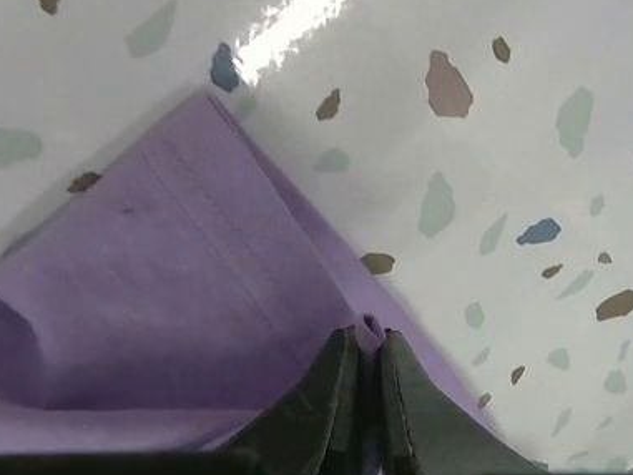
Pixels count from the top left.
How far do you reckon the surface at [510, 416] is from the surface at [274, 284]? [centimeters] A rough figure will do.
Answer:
About 13 centimetres
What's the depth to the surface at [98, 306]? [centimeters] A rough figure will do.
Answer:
About 17 centimetres
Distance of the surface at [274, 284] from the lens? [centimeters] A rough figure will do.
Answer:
About 17 centimetres
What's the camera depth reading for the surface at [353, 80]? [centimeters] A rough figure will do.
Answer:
About 17 centimetres
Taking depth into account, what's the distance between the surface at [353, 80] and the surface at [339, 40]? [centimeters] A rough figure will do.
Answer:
About 1 centimetre
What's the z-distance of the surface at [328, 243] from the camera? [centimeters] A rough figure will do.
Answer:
About 18 centimetres
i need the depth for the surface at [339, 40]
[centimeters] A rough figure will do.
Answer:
About 16 centimetres
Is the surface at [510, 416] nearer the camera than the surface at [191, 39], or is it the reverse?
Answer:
The surface at [191, 39]
